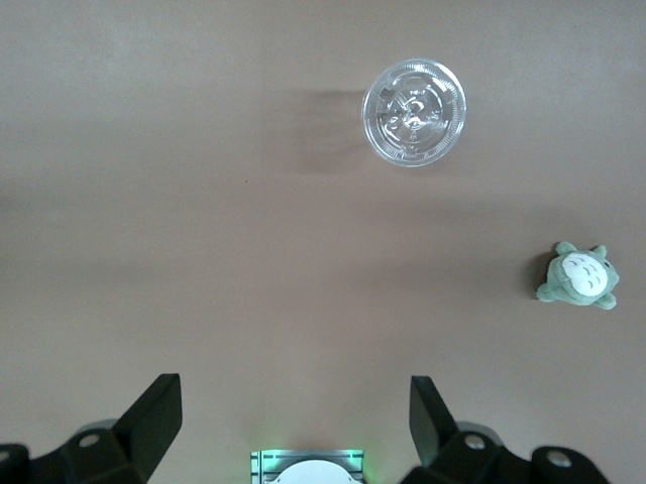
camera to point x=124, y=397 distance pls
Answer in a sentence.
In camera coordinates, point x=124, y=397 has a depth of 614 millimeters.
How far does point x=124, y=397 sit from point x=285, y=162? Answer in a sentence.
In the real scene, point x=285, y=162 and point x=124, y=397 are separated by 452 millimeters, point to point.
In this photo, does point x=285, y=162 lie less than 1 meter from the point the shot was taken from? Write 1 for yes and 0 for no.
1
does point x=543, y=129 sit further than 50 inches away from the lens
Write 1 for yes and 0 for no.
0
